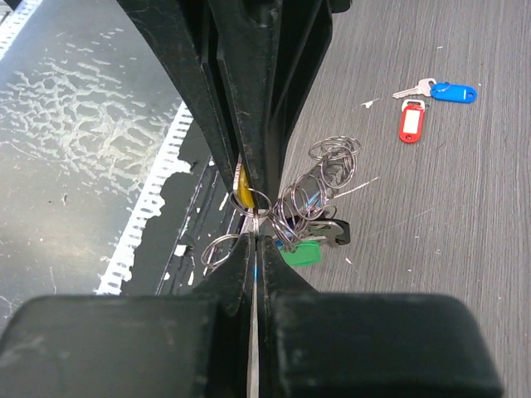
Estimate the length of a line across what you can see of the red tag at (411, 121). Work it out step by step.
Actual span ≈ 2.2 cm
Endpoints: (401, 120), (422, 122)
Span in the image = √((422 − 401)² + (122 − 120)²) = 21 px
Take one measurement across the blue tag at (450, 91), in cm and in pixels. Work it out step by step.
Actual span ≈ 4.9 cm
Endpoints: (431, 89), (476, 96)
Span in the image = √((476 − 431)² + (96 − 89)²) = 46 px
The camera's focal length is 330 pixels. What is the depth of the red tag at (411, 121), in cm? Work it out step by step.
Depth = focal length × actual span / span in the image = 330 × 2.2 / 21 = 34.6 cm
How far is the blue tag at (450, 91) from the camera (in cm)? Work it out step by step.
Depth = focal length × actual span / span in the image = 330 × 4.9 / 46 = 35.2 cm
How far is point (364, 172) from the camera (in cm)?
35.4
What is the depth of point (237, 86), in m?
0.096
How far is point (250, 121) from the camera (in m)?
0.105
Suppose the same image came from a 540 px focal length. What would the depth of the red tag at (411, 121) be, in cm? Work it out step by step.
Depth = focal length × actual span / span in the image = 540 × 2.2 / 21 = 56.6 cm
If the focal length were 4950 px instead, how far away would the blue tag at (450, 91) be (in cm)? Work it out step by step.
Depth = focal length × actual span / span in the image = 4950 × 4.9 / 46 = 527.3 cm
